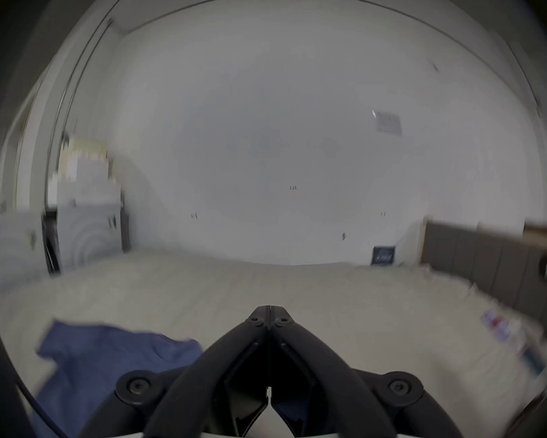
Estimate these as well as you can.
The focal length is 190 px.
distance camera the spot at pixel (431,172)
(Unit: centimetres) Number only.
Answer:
106.3
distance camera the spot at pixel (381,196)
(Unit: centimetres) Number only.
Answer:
111.0
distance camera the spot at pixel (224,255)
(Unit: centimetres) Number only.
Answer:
120.0
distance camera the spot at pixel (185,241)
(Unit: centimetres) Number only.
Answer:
121.5
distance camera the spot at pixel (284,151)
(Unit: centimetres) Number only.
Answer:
113.0
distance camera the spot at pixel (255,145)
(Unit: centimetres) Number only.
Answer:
113.8
